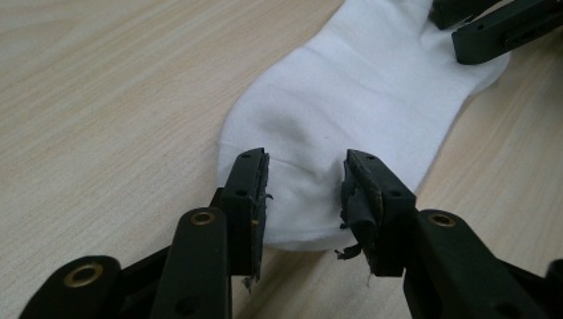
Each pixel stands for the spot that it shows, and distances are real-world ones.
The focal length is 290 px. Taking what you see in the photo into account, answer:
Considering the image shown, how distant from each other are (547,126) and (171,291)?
203 millimetres

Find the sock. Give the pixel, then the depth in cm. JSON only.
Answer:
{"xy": [359, 100], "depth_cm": 13.2}

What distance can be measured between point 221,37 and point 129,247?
0.359 ft

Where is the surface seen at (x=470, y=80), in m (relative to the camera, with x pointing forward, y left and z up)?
(0.158, -0.106, 0.043)

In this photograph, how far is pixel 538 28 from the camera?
134 millimetres

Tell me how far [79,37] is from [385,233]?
0.519ft

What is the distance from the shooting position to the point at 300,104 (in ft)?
0.369

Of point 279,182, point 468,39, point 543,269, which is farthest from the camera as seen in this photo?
point 468,39

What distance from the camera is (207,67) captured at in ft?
0.459

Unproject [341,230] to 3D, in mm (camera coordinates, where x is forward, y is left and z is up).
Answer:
(92, -20, -23)

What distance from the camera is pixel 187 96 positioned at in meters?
0.130

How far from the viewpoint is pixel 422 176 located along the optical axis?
129 mm

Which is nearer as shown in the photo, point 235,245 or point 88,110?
point 235,245

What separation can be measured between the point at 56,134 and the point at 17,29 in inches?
2.50

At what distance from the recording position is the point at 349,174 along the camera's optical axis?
93 mm

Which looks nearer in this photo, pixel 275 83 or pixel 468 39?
pixel 275 83

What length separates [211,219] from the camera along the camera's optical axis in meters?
0.066

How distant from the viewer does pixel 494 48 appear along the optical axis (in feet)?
0.477
